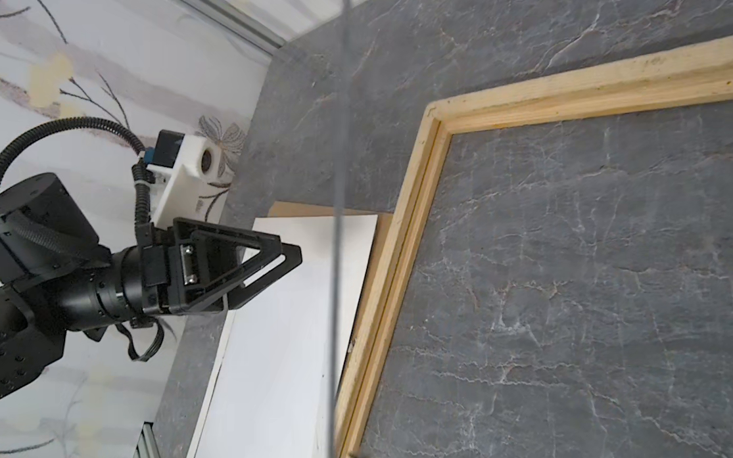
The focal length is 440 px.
From where the picture was taken, the point at [722, 31] is about 0.252 m away.
The point at [717, 110] lies at roughly 0.241 m from the camera.
In camera coordinates, the point at [641, 388] has a depth of 0.224 m.
The point at [375, 441] appears at a camera distance of 0.344 m.
The point at [319, 79] sits 0.635 m from the camera.
